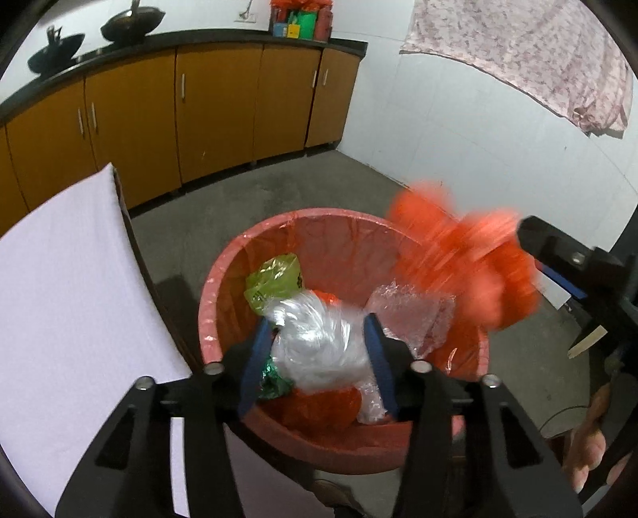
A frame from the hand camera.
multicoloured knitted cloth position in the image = multicoloured knitted cloth not found
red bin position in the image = (307, 227)
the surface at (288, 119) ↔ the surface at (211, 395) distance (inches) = 54
